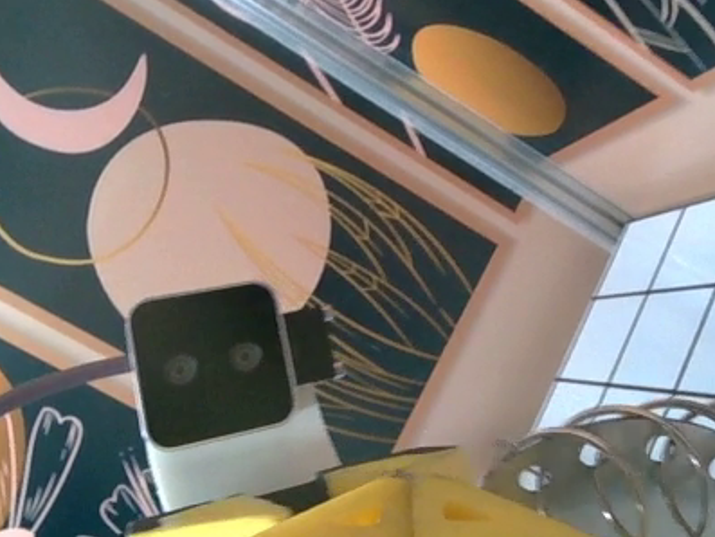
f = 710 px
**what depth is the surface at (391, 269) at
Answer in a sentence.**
The photo places the surface at (391, 269) at a depth of 80 centimeters.

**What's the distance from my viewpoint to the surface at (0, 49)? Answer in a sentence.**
The range from the camera to the surface at (0, 49) is 74 centimeters.

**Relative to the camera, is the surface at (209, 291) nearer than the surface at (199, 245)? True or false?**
True.

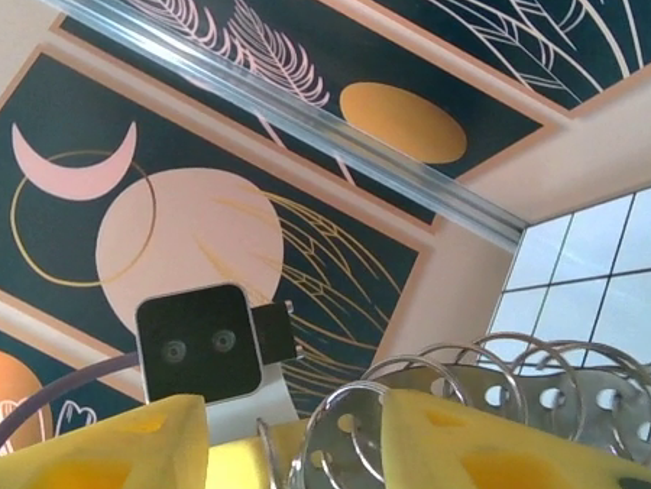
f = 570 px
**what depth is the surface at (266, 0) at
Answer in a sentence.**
The photo places the surface at (266, 0) at a depth of 62 centimeters.

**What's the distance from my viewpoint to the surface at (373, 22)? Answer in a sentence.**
The range from the camera to the surface at (373, 22) is 59 centimeters.

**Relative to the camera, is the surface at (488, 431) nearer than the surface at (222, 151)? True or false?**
True.

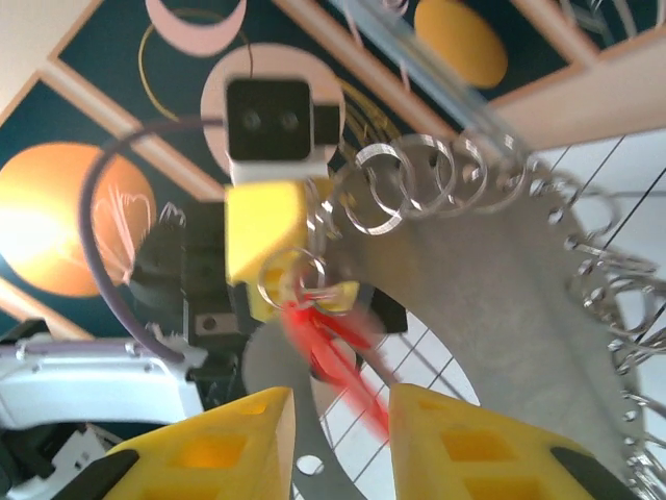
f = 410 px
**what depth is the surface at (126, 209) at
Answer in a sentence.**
The photo places the surface at (126, 209) at a depth of 70 centimeters.

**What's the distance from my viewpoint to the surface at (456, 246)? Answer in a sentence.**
The range from the camera to the surface at (456, 246) is 11 centimeters.

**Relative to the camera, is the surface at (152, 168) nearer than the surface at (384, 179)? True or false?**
False.

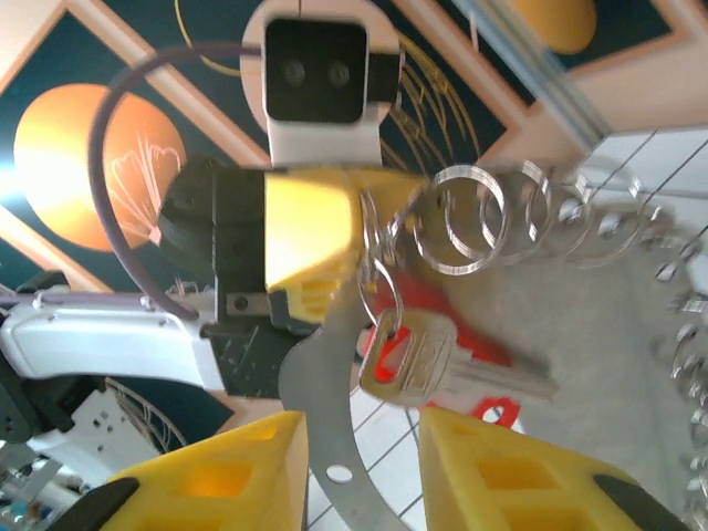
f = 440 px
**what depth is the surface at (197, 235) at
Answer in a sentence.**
The photo places the surface at (197, 235) at a depth of 25 centimeters.

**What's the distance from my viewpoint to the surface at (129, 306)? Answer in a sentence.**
The range from the camera to the surface at (129, 306) is 32 centimeters.

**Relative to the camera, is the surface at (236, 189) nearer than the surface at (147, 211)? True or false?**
True.

